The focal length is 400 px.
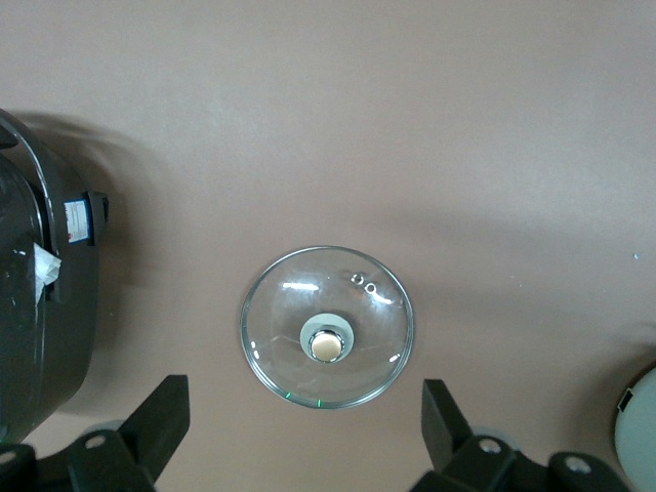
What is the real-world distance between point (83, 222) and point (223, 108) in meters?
0.216

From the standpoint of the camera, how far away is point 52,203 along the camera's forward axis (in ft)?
1.268

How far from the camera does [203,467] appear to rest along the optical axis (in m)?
0.604

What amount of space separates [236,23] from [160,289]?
36.2 centimetres

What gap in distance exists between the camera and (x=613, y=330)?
0.562 m

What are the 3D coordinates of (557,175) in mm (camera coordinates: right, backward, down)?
(299, -522, -99)

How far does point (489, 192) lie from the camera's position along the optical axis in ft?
1.726

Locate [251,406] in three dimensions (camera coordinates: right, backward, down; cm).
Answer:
(-11.7, -58.4, 23.0)

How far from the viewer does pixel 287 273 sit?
0.546 meters

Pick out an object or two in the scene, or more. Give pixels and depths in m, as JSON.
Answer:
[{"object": "lid", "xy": [328, 326], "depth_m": 0.514}]

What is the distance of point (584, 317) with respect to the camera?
558 mm

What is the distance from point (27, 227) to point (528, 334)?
2.033 feet

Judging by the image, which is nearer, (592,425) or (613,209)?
(613,209)

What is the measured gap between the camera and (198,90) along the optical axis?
1.644 feet

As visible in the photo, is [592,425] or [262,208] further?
[592,425]

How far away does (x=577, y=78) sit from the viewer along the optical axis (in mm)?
501

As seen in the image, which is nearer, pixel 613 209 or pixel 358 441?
pixel 613 209

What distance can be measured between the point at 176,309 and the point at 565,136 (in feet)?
1.875
